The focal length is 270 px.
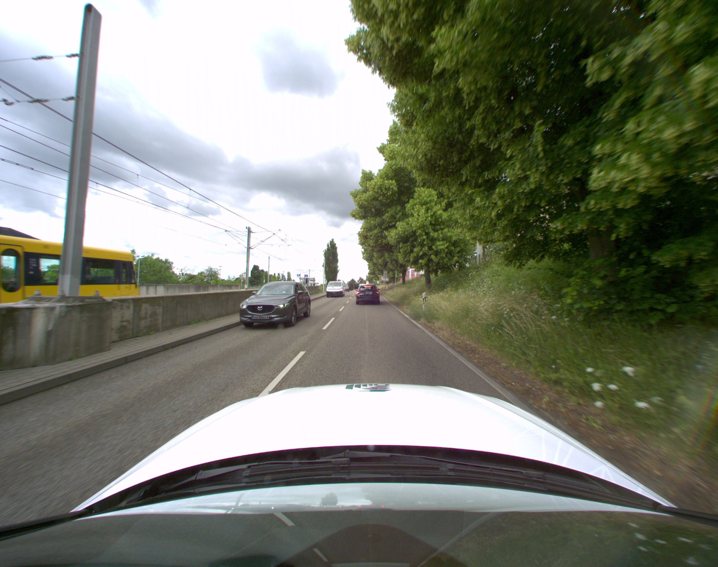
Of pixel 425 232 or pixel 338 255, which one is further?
pixel 338 255

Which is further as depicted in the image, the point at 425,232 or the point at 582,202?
the point at 425,232

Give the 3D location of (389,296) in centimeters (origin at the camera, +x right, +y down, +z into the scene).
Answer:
(254, 149, 2733)

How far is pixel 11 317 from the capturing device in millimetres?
4458

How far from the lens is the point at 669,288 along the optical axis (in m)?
4.15

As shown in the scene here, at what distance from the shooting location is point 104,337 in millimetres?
5647

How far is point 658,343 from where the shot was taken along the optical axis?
3.92 m

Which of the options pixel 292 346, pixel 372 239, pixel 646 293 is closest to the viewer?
pixel 646 293

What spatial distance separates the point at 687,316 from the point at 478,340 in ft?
11.0

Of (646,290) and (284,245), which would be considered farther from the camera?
(284,245)

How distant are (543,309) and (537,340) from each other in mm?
595

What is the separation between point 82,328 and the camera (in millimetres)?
5234

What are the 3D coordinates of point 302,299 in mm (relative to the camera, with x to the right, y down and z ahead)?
(-2612, 734, 11472)

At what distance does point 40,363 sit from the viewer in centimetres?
468

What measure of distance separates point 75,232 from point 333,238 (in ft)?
197

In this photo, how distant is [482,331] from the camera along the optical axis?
669 cm

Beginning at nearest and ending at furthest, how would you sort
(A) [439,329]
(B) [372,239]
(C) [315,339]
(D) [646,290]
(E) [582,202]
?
(E) [582,202], (D) [646,290], (C) [315,339], (A) [439,329], (B) [372,239]

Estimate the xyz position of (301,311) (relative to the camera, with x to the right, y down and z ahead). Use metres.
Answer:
(-2.60, 1.19, 11.10)

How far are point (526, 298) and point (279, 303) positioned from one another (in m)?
7.78

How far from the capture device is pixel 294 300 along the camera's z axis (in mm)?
10403

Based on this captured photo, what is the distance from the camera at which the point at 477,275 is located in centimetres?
1391

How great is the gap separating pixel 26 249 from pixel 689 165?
16530mm

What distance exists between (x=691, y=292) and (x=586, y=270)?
1.41m
